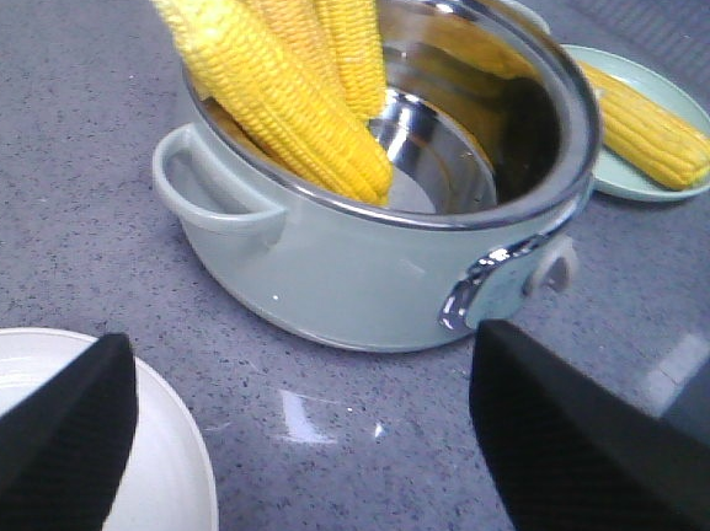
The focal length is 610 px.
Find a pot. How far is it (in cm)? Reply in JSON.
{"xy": [486, 128], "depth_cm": 42.7}
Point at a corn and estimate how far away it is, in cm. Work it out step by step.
Pixel: (273, 95)
Endpoints: (230, 114), (293, 53)
Apparent span = sqrt((293 - 230)^2 + (114 - 53)^2) = 88 px
True span ≈ 4.3 cm
Distance from the camera = focal length * true span / apparent span = 610 * 4.3 / 88 = 29.8 cm
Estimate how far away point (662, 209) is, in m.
0.510
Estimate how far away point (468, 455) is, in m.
0.348
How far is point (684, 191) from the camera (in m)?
0.491
